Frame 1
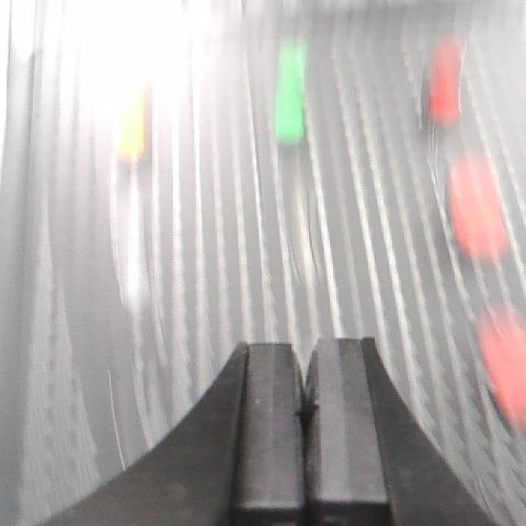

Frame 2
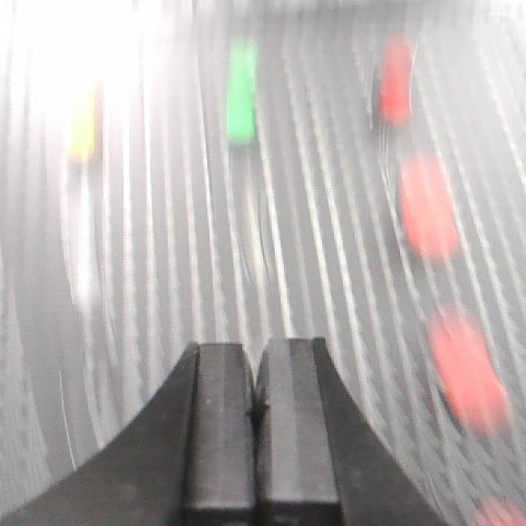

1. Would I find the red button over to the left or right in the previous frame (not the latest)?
Right
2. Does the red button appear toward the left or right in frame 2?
Right
